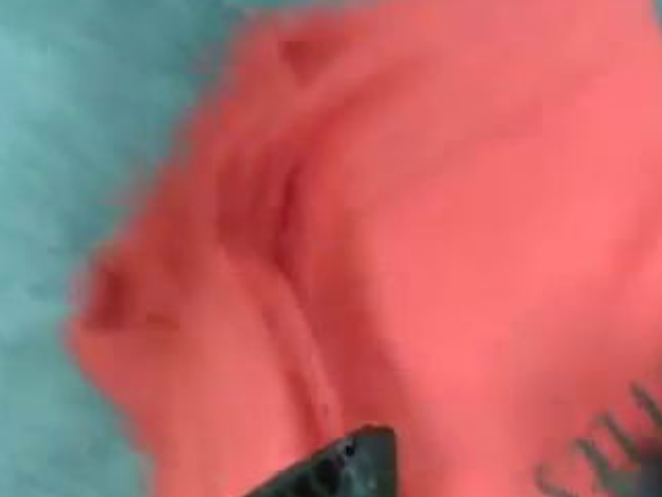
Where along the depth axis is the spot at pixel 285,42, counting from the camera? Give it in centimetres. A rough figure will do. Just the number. 20
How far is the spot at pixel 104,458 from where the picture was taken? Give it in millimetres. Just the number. 213
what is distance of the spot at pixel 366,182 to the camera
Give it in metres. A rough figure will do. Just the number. 0.19
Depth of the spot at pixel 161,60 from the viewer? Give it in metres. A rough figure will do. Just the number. 0.20
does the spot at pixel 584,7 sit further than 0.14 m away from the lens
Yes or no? Yes
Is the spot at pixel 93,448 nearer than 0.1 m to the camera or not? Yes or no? No
